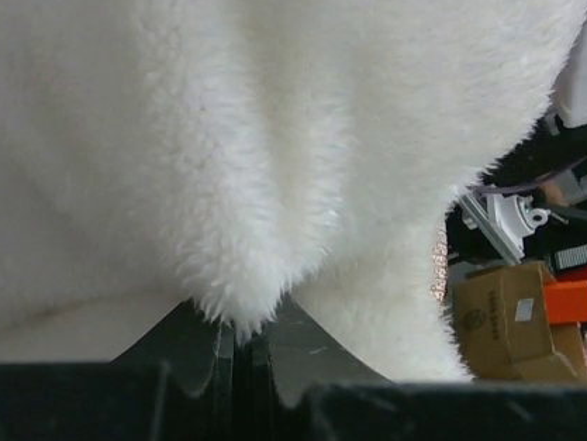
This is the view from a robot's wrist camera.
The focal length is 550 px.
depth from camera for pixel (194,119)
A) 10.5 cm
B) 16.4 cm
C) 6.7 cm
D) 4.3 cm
A)
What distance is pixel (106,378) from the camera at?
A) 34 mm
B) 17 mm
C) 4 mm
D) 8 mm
A)
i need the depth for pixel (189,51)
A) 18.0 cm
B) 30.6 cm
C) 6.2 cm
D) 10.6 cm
D)
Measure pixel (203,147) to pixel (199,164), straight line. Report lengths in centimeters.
0.3 cm.
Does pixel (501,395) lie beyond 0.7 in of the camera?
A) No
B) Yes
B)
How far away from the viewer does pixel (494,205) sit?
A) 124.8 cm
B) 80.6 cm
A)
